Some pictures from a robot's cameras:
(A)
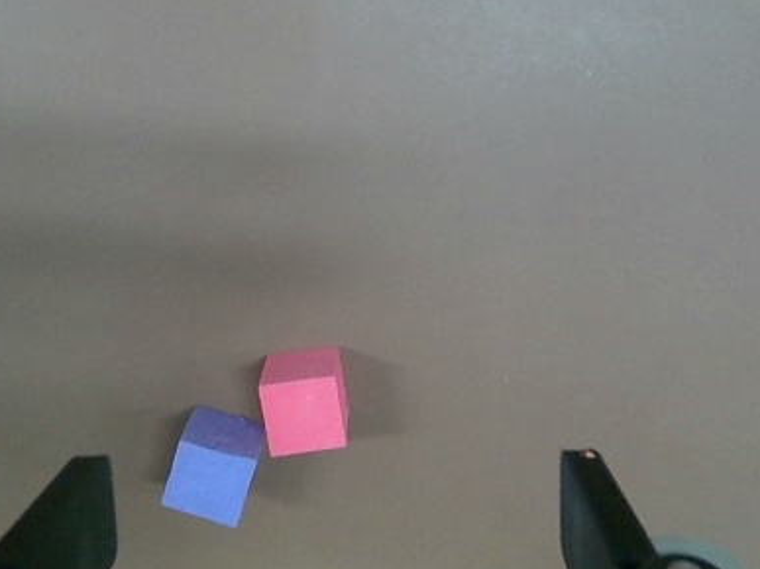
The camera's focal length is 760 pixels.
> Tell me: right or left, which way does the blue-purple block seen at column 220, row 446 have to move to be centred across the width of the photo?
right
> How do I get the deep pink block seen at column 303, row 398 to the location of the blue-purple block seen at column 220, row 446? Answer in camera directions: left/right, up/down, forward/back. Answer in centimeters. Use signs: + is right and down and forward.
-6.6, 4.2, 1.8
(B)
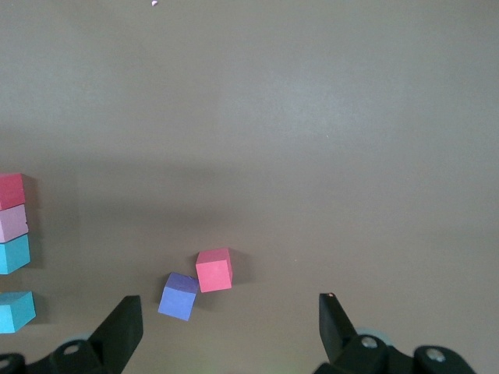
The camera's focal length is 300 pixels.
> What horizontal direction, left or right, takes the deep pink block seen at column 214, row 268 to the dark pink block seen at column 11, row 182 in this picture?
left
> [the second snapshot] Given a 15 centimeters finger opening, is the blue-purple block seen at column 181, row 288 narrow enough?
Yes
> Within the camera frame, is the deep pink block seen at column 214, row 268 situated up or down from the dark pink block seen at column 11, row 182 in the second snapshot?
down
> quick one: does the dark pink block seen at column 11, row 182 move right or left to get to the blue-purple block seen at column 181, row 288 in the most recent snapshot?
right
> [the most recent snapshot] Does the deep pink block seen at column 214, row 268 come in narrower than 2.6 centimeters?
No
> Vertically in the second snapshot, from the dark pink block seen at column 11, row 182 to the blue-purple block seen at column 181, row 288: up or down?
down
